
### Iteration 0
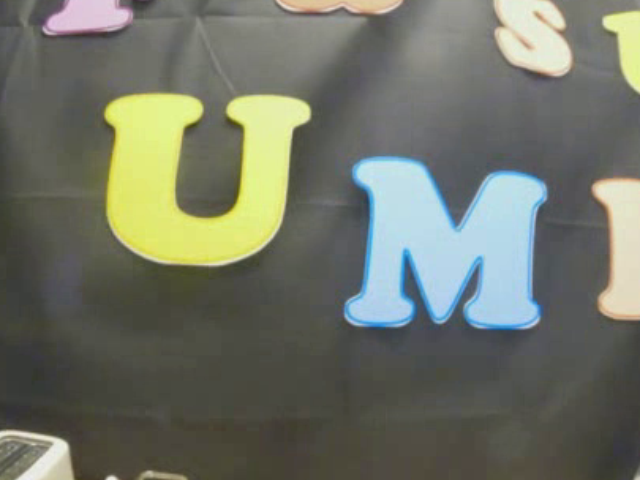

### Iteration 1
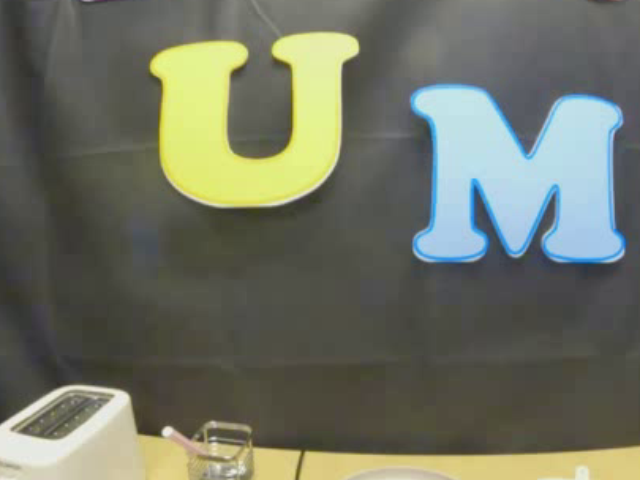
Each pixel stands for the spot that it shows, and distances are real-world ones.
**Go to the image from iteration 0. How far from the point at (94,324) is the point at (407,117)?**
The direct distance between the point at (407,117) and the point at (94,324) works out to 70.6 cm.

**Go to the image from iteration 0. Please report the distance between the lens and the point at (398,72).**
The point at (398,72) sits 92.0 cm from the camera.

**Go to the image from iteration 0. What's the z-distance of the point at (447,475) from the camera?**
Relative to the camera, the point at (447,475) sits at a depth of 85.4 cm.

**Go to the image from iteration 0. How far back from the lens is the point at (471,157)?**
The distance from the camera to the point at (471,157) is 91.4 cm.

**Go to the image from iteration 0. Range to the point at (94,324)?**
The point at (94,324) sits 81.1 cm from the camera.

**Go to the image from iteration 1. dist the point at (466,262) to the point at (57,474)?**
The point at (57,474) lies at a distance from the point at (466,262) of about 70.3 cm.

